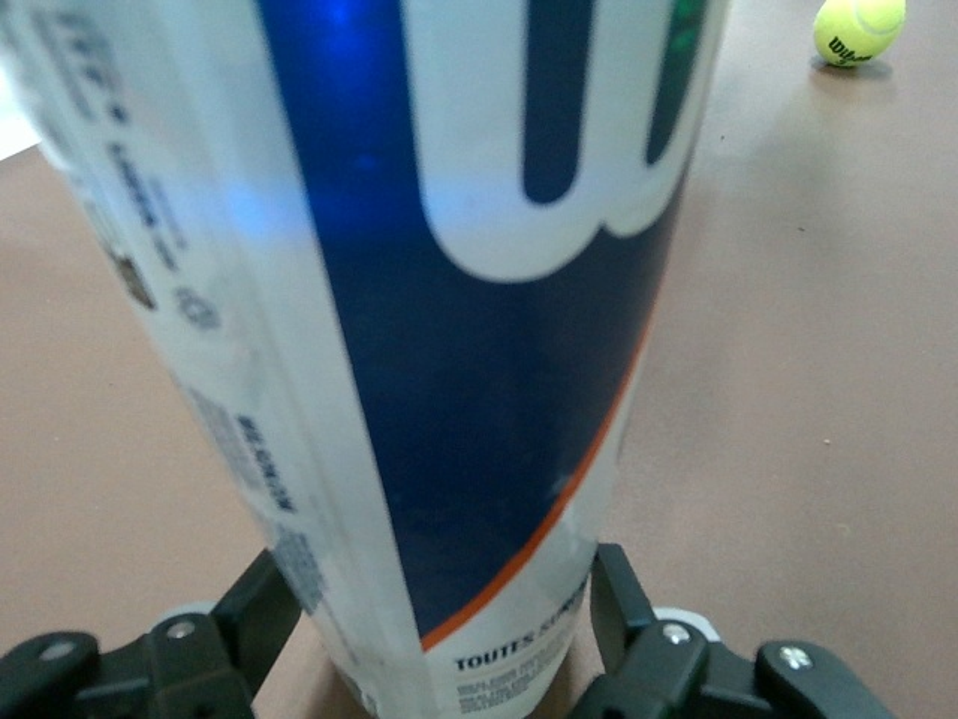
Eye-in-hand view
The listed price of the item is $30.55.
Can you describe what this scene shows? A cylindrical container with a white and dark blue label and an orange stripe stands close to the camera, with black gripper fingers on either side of its base. Behind it is a plain brownish surface, with a yellow-green tennis ball at the upper right.
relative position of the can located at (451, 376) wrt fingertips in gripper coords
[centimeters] Right by 0.7 cm, up by 7.0 cm, back by 9.8 cm
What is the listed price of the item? $30.55
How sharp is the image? The image is rather soft, with blurry print on the left side of the container.
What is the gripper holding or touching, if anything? The gripper's fingers are around the lower part of a cylindrical container with a blue and white label.
